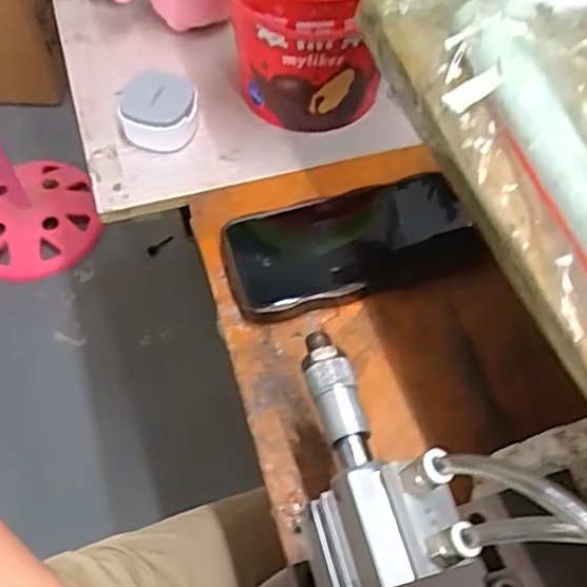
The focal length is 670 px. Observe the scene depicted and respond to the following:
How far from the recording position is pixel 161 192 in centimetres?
49.9

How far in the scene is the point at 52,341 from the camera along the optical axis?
127.5 centimetres

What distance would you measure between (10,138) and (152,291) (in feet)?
2.165

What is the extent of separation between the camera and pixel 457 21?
346 millimetres

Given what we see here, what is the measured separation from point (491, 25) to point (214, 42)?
0.314 m

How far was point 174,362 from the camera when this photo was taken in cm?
127.8

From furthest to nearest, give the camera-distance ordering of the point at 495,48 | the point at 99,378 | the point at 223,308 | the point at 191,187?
1. the point at 99,378
2. the point at 191,187
3. the point at 223,308
4. the point at 495,48

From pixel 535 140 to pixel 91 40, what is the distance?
42.4 cm

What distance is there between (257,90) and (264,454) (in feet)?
0.912

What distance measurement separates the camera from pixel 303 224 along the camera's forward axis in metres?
0.597

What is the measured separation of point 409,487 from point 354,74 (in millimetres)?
321

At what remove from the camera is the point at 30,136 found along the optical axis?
168.9cm

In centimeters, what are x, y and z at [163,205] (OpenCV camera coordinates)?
(-9.6, -6.0, 50.0)

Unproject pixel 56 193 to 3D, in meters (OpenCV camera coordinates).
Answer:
(-0.502, -0.199, 1.440)

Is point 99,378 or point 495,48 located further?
point 99,378

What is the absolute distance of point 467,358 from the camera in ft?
1.363

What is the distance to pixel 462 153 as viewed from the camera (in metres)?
0.319

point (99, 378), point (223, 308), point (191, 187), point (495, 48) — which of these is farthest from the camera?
point (99, 378)

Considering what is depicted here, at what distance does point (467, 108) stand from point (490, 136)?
0.020 metres

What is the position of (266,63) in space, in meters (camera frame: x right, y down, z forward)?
(-0.020, -0.151, 0.490)

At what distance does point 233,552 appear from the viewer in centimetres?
52.2
